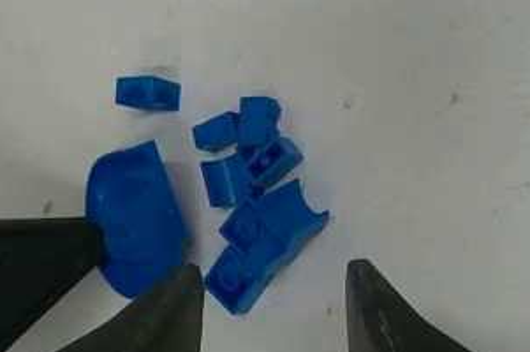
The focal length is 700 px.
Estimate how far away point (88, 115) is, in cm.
26.2
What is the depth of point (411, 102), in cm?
20.6
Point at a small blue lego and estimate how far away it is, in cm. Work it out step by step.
Pixel: (136, 92)
Edges: (117, 93), (180, 93)
Apparent span = 180 - 117 = 63 px
Physical span ≈ 2.1 cm
Depth = focal length * physical span / apparent span = 700 * 2.1 / 63 = 23.3 cm
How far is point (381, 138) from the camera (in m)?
0.21
